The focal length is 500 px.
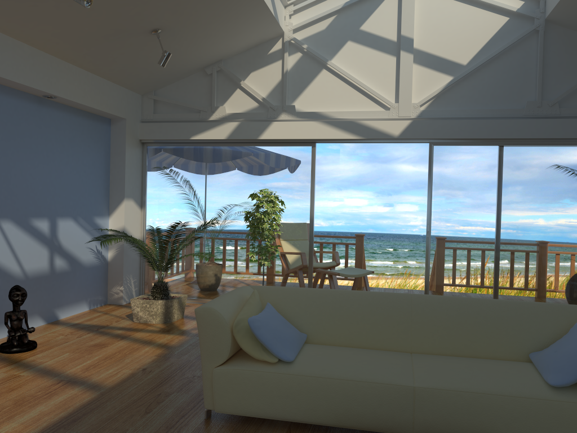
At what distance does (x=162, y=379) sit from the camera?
3.47m

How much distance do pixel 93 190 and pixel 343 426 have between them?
4143mm

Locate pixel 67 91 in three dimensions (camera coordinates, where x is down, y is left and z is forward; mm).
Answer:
(-1206, 2136, 4826)

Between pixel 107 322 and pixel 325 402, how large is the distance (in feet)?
10.4

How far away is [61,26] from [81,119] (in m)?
1.35

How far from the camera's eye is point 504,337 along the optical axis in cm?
304

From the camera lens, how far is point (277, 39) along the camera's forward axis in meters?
5.90

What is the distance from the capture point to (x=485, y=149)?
5395mm

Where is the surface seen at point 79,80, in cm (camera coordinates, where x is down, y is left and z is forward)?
(-136, 209, 500)

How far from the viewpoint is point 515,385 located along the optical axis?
8.23 feet

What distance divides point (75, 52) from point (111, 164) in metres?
1.56

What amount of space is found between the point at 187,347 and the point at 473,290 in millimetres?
3124

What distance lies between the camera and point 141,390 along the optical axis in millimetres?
3252

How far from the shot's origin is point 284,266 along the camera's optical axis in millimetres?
5939

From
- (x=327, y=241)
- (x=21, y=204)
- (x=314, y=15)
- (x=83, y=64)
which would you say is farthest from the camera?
(x=327, y=241)

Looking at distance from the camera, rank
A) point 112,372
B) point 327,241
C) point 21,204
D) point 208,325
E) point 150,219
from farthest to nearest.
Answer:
point 327,241, point 150,219, point 21,204, point 112,372, point 208,325

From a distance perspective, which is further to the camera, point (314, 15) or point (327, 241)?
point (327, 241)

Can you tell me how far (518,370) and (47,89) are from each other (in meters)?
4.38

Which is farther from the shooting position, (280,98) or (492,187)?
(280,98)

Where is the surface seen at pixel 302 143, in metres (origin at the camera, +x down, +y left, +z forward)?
(-0.85, -0.17, 5.85)

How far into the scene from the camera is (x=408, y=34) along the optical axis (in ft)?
18.1

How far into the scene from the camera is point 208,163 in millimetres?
6122

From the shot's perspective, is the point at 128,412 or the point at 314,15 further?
the point at 314,15
